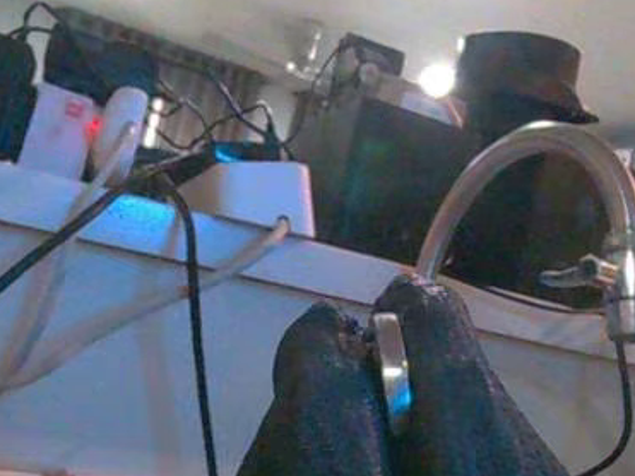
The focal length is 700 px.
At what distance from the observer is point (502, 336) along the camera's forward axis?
576 mm

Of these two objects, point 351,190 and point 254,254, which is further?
point 351,190

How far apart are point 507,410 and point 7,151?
0.473 metres

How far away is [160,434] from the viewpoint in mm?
473

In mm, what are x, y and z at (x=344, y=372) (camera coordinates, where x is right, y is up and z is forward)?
(3, -15, 76)

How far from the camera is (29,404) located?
17.27 inches

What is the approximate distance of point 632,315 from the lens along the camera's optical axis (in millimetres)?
330

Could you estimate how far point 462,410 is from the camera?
0.227 feet

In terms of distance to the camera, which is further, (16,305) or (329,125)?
(329,125)

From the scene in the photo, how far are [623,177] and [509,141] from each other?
0.092 metres

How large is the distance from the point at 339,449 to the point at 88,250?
1.378 feet

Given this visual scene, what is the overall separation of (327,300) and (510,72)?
1.204ft

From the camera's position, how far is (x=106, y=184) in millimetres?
441

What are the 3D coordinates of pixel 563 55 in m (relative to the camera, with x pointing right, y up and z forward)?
(0.265, 0.195, 0.753)

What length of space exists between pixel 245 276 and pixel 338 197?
0.583 feet

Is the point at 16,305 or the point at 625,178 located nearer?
the point at 625,178

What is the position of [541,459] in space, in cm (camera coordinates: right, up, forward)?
(2.2, -2.2, 6.5)

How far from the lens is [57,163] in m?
0.476

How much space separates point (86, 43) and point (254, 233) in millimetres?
181

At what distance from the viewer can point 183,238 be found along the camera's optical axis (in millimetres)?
460

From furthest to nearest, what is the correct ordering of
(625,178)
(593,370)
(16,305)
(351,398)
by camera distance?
(593,370) → (16,305) → (625,178) → (351,398)

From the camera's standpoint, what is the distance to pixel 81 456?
454 millimetres

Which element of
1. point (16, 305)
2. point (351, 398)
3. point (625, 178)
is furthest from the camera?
point (16, 305)
